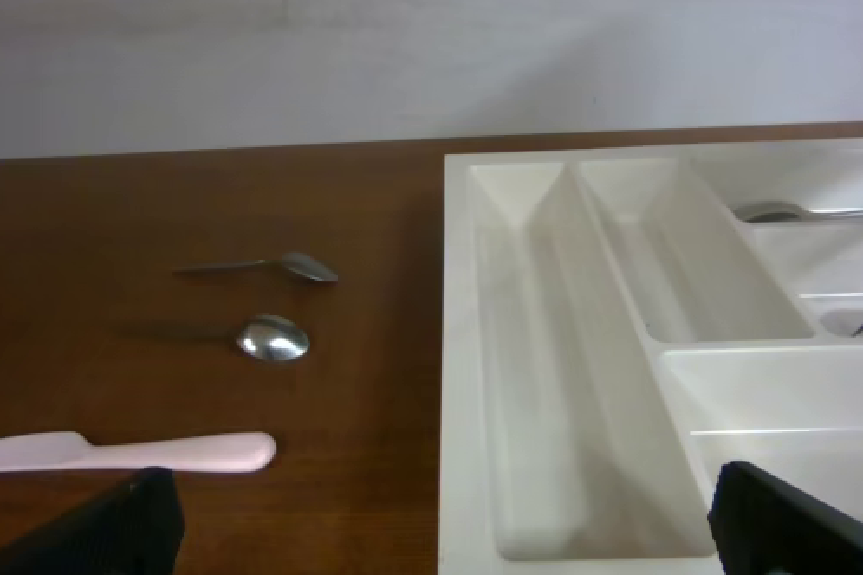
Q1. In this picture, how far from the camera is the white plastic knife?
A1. about 279 millimeters

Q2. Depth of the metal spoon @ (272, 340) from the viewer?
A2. about 327 millimeters

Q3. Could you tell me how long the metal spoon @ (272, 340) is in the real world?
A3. about 41 millimeters

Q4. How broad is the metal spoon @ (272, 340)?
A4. about 26 millimeters

